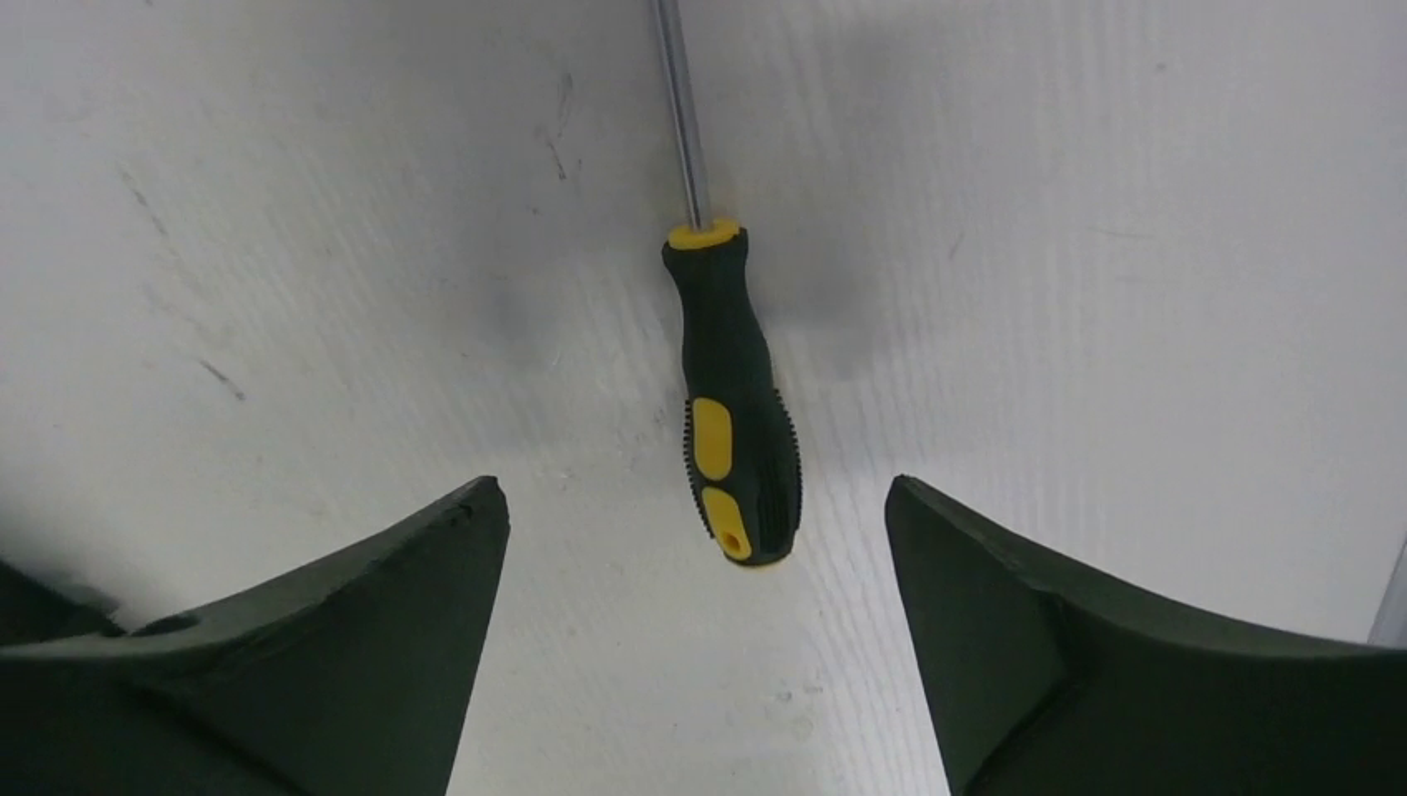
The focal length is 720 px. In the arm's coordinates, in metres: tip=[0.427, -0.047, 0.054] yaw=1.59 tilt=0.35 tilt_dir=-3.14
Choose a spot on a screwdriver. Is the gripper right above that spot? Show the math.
Screwdriver: at (740, 435)
Spot straight below the gripper: (698, 452)
Error right in the picture ~ 0.009 m
Error up in the picture ~ 0.005 m
Picture right, in the arm's axes = (cos(yaw), sin(yaw)) = (cos(1.59), sin(1.59)) = (-0.019, 1.000)
Picture up, in the arm's axes = (-sin(yaw), cos(yaw)) = (-1.000, -0.019)
Move = error right * picture right + error up * picture up = 0.009 * (-0.019, 1.000) + 0.005 * (-1.000, -0.019) = (-0.005, 0.009) m
Target = tip + move = (0.427, -0.047) + (-0.005, 0.009) = (0.422, -0.038) m
Length of the move = sqrt((-0.005)**2 + 0.009**2) = 0.010 m
Lined up (within 0.02 m)? 0.010 < 0.02, so yes
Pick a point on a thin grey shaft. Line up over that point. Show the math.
Thin grey shaft: at (696, 181)
Spot straight below the gripper: (698, 452)
Error right in the picture ~ 0.000 m
Error up in the picture ~ 0.055 m
Picture right, in the arm's axes = (cos(yaw), sin(yaw)) = (cos(1.59), sin(1.59)) = (-0.019, 1.000)
Picture up, in the arm's axes = (-sin(yaw), cos(yaw)) = (-1.000, -0.019)
Move = error right * picture right + error up * picture up = 0.000 * (-0.019, 1.000) + 0.055 * (-1.000, -0.019) = (-0.055, -0.001) m
Target = tip + move = (0.427, -0.047) + (-0.055, -0.001) = (0.372, -0.048) m
Length of the move = sqrt((-0.055)**2 + (-0.001)**2) = 0.055 m
Lined up before moving (within 0.02 m)? 0.055 >= 0.02, so no
